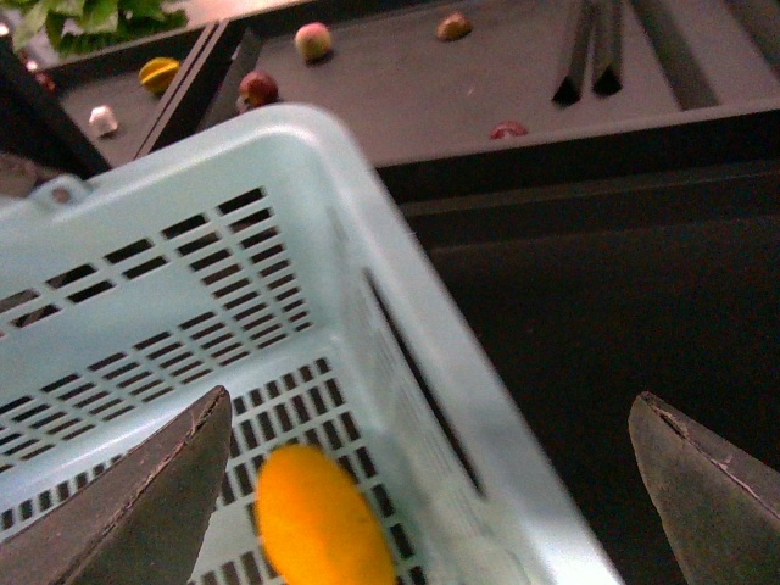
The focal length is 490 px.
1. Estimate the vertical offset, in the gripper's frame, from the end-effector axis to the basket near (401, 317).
23 mm down
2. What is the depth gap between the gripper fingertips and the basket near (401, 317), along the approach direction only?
Roughly 71 mm
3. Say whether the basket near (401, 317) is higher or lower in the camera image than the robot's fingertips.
Higher
